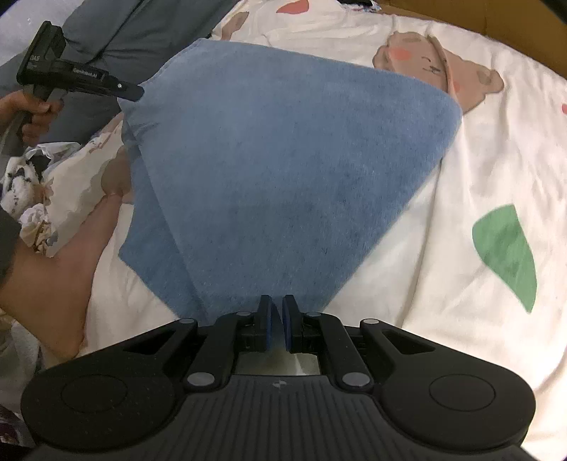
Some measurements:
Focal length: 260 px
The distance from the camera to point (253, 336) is 0.095 m.
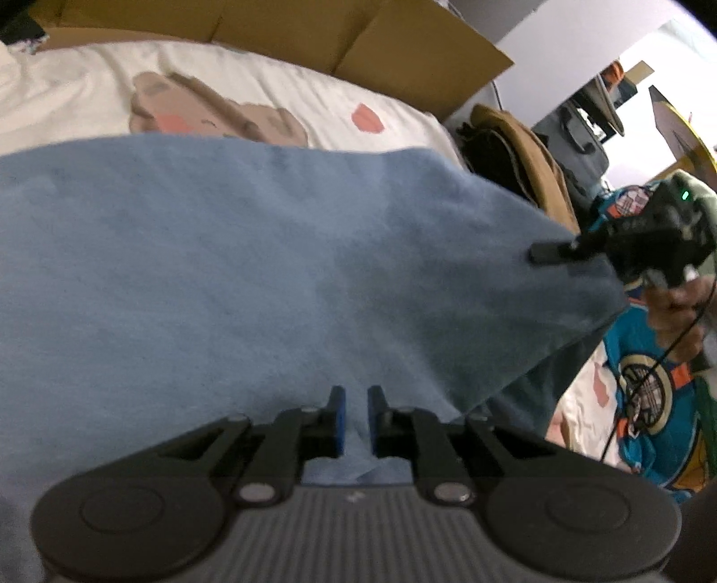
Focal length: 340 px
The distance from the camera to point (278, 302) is 0.183 m.
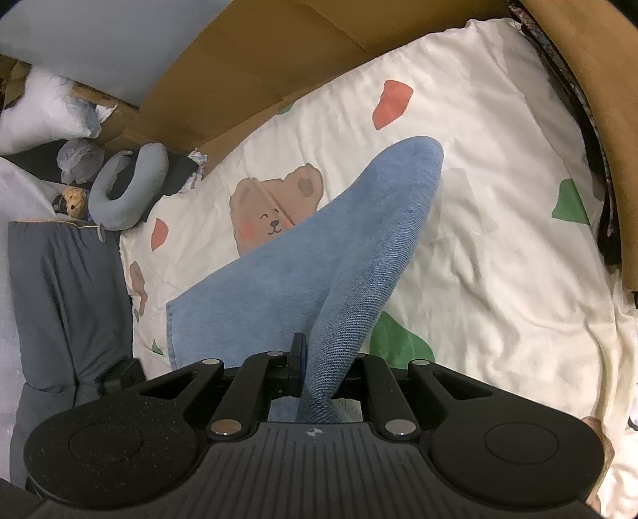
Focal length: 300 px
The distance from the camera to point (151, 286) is 0.674 m.
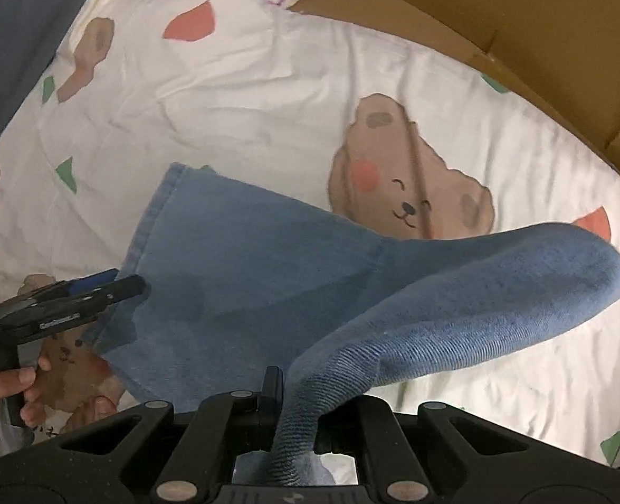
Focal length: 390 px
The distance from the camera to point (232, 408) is 0.093 m.
